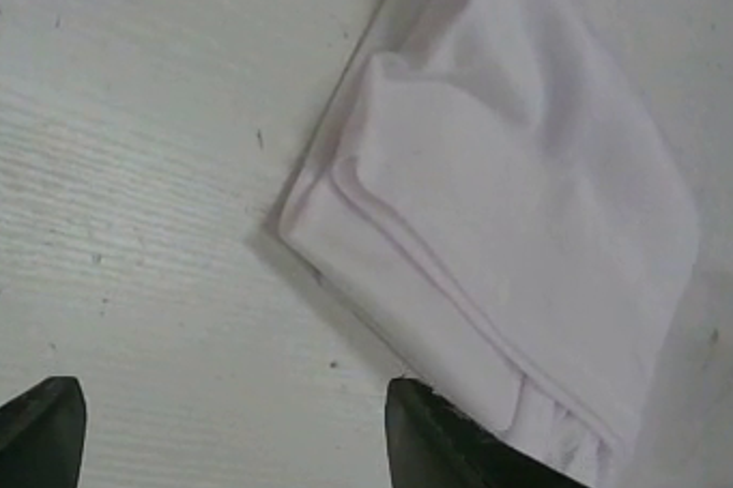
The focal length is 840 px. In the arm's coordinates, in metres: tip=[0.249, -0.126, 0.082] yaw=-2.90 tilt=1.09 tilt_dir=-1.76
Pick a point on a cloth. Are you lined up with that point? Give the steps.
Cloth: pixel (491, 196)
Where the gripper would land if it went straight down: (53, 384)
Error right in the image ≈ 0.156 m
Error up in the image ≈ 0.062 m
Image right, in the arm's axes = (cos(yaw), sin(yaw)) = (cos(-2.90), sin(-2.90)) = (-0.971, -0.239)
Image up, in the arm's axes = (-sin(yaw), cos(yaw)) = (0.239, -0.971)
Move = error right × image right + error up × image up = 0.156 × (-0.971, -0.239) + 0.062 × (0.239, -0.971) = (-0.137, -0.097) m
Target = tip + move = (0.249, -0.126) + (-0.137, -0.097) = (0.112, -0.223) m
Distance to move = √((-0.137)² + (-0.097)²) = 0.168 m
Lined up (within 0.02 m)? 0.168 ≥ 0.02, so no
